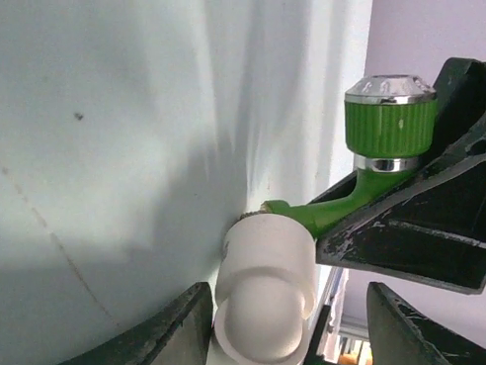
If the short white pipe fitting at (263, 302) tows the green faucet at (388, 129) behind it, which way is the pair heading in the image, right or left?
left
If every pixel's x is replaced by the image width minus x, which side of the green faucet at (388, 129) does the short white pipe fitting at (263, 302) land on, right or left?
right
